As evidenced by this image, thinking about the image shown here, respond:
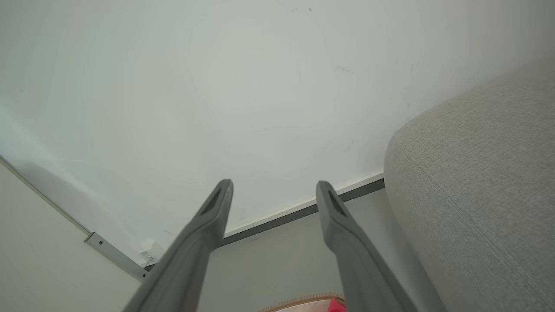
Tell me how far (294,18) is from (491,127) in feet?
1.51

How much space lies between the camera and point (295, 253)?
2.405 feet

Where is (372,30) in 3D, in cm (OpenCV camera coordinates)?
(23.0, -34.7, 50.5)

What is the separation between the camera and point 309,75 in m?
0.57

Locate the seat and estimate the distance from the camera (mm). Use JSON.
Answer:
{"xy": [476, 186], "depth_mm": 232}

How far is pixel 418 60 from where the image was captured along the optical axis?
1.748 ft

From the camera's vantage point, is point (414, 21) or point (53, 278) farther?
point (53, 278)

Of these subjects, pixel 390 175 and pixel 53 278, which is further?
pixel 53 278

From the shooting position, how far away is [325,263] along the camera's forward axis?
0.65 meters

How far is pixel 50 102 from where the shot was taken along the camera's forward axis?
2.118 ft

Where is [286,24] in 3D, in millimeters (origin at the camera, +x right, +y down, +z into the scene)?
(22, -362, 509)

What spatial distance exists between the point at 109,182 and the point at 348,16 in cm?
96.8

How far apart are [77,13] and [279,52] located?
530 millimetres

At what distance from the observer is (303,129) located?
2.140 feet

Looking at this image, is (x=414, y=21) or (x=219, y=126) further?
(x=219, y=126)

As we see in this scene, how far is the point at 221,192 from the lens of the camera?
0.10 m

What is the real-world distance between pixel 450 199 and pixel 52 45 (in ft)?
3.20

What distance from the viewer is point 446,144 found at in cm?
29.4
